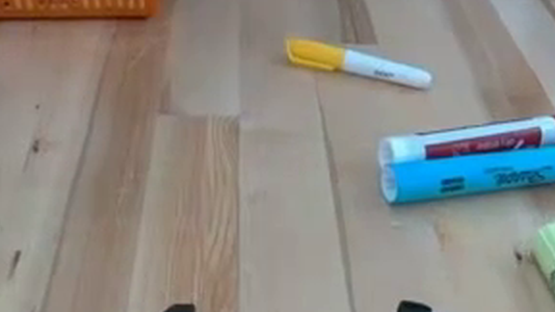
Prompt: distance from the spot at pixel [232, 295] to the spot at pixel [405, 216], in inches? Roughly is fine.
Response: around 4 in

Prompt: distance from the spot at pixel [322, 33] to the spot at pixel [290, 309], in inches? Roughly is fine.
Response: around 9 in

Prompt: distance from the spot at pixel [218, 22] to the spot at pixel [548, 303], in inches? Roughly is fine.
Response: around 10 in

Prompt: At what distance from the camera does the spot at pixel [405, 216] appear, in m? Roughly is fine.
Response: around 0.29 m

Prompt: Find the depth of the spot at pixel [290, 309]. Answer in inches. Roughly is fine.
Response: around 9 in

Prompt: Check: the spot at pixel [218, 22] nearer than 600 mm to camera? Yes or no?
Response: yes

